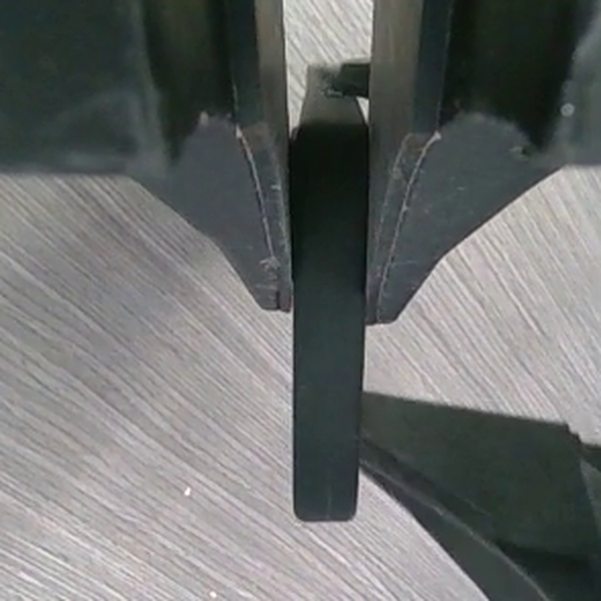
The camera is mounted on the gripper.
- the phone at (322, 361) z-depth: 0.130 m
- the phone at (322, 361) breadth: 0.011 m
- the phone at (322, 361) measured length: 0.080 m
